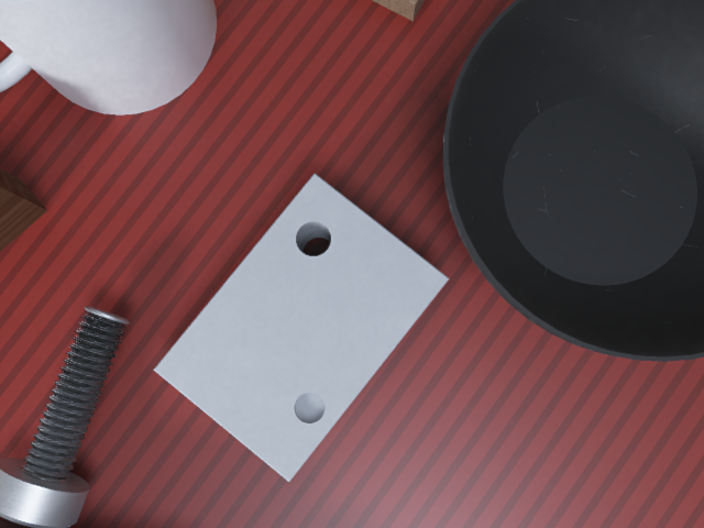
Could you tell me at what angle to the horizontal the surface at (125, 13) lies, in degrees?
roughly 90°
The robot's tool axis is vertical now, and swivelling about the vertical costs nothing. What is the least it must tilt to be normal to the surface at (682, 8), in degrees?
roughly 71°
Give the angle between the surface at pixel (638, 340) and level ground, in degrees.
roughly 66°
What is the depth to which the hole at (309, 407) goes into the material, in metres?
roughly 0.004 meters
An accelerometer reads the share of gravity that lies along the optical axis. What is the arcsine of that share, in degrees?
roughly 83°
